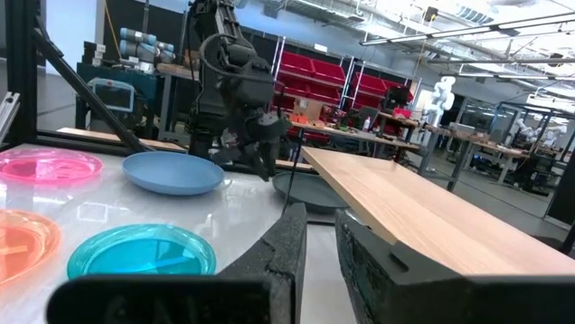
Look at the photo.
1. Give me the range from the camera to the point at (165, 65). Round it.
246 centimetres.
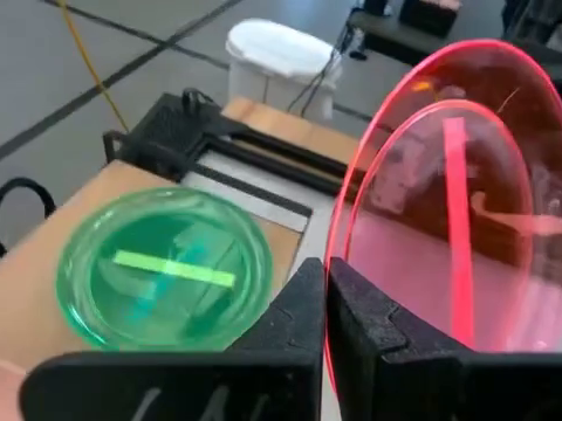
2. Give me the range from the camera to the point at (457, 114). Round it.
14 centimetres.
